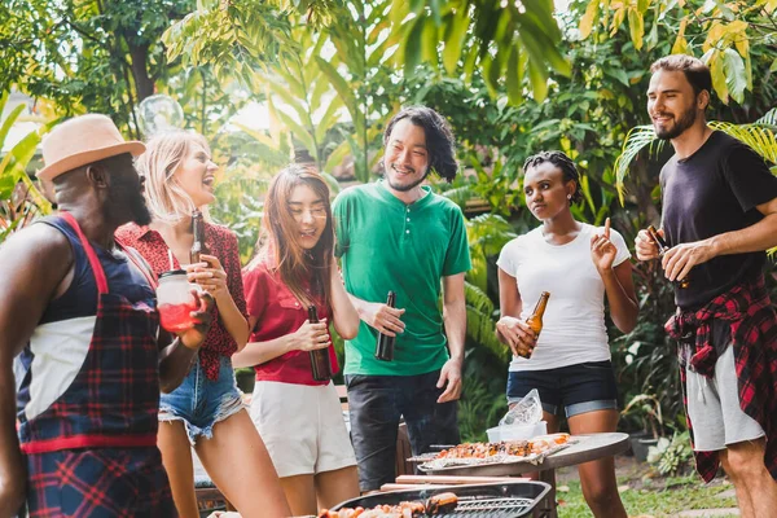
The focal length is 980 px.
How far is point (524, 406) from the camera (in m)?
4.281
